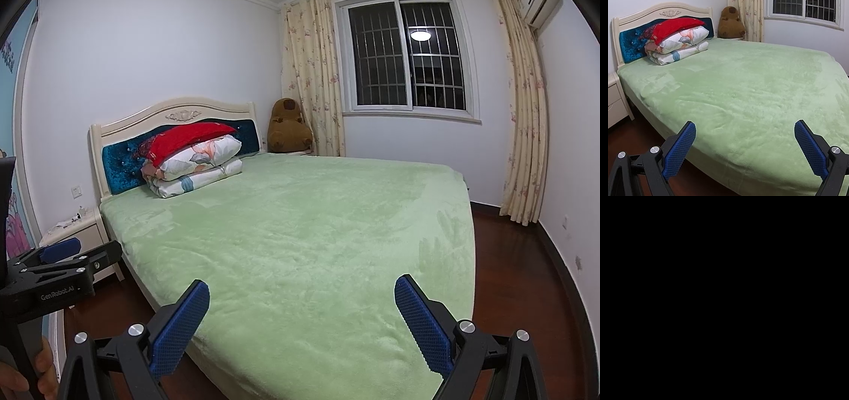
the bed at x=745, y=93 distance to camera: 60 centimeters
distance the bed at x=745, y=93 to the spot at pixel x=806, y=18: 231 centimeters
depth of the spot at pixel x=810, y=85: 62 centimeters
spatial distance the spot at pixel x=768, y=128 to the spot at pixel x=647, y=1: 197 centimeters
